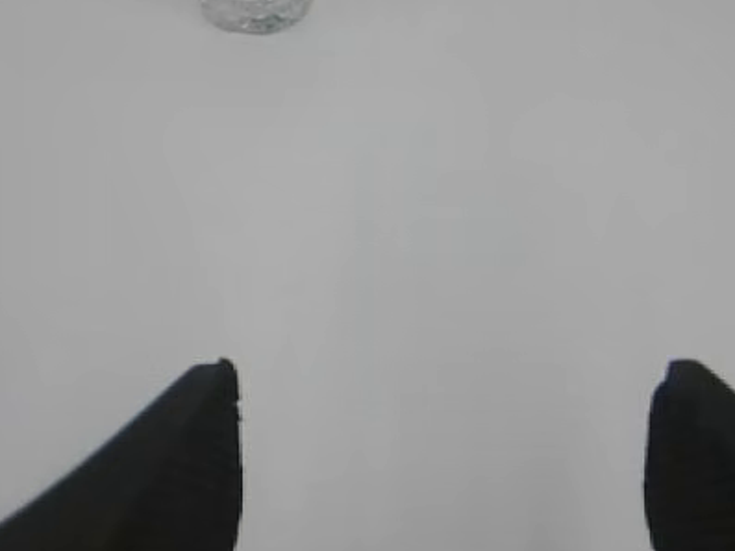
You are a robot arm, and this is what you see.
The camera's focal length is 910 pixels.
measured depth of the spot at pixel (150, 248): 16.1 in.
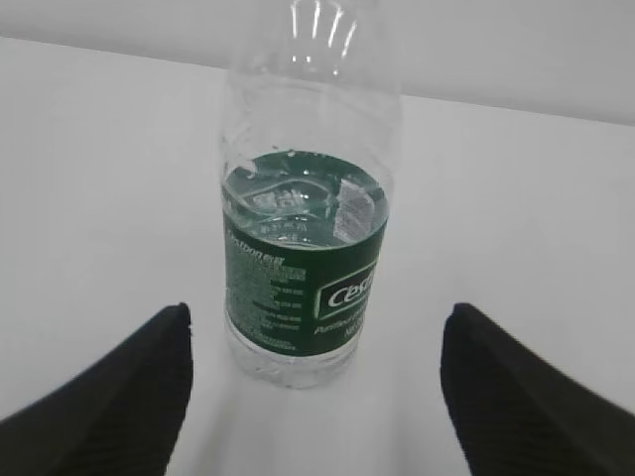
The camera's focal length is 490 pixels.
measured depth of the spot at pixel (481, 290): 10.2 in.
